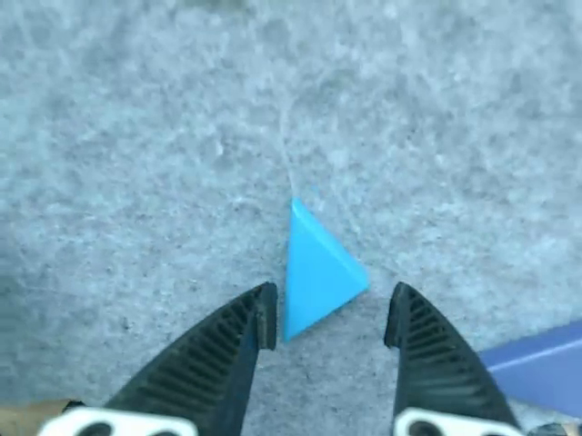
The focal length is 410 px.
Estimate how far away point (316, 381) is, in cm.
14.7
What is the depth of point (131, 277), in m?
0.133
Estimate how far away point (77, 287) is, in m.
0.135
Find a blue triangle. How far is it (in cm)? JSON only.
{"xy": [326, 277], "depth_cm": 11.7}
